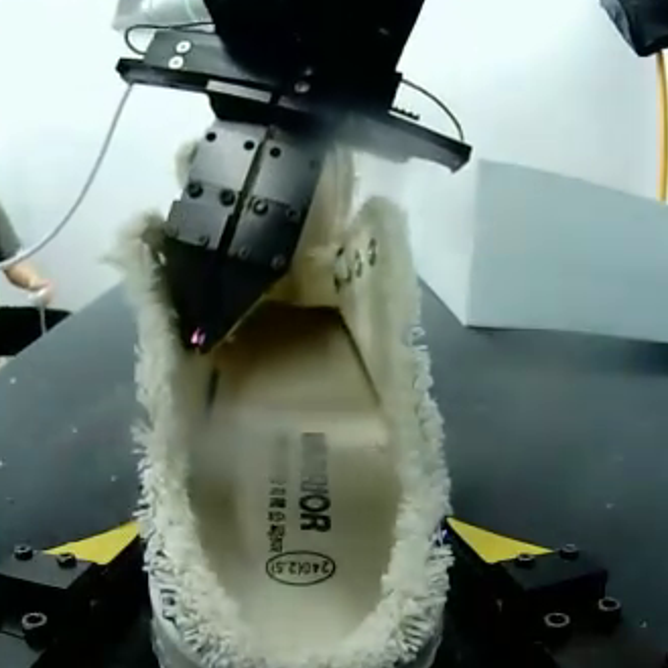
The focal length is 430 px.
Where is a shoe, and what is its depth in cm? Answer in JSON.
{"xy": [291, 514], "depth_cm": 11.5}
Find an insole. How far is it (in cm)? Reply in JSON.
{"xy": [336, 480], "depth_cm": 12.7}
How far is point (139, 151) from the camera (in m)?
1.335
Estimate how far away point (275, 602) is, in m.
0.088
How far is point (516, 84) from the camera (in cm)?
118.8
